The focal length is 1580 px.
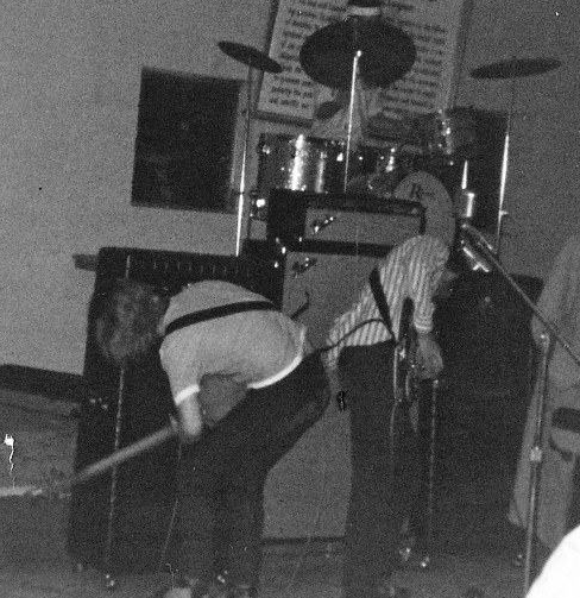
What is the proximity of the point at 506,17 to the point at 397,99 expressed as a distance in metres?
0.99

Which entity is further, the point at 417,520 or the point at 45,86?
the point at 45,86

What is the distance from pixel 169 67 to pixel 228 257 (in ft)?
9.29

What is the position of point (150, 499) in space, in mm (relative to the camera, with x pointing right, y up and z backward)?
(-542, -780, -6112)

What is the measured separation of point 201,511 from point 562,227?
18.0 ft

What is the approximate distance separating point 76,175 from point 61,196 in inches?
5.8

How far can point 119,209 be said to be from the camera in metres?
8.78

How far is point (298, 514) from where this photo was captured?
6.59 metres

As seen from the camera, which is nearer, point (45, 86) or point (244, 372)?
point (244, 372)

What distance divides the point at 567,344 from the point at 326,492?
73.8 inches

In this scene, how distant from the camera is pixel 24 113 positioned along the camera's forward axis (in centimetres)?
833

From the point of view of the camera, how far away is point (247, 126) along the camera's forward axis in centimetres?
906

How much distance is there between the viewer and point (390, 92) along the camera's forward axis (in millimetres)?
9590

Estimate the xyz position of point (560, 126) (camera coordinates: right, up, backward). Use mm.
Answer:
(1776, 1133, -10444)

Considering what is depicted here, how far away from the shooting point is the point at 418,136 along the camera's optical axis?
25.5 ft

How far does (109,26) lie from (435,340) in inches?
119

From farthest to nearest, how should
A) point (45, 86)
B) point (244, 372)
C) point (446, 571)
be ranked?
point (45, 86) > point (446, 571) > point (244, 372)

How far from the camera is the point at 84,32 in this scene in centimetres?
845

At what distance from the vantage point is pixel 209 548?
5.85 metres

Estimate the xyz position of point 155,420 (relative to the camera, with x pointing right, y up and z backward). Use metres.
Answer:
(-0.52, -0.47, -6.06)

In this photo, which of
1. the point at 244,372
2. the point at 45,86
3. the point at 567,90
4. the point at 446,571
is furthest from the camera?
the point at 567,90

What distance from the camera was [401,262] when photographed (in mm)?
5838

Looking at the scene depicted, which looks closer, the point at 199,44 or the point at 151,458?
the point at 151,458
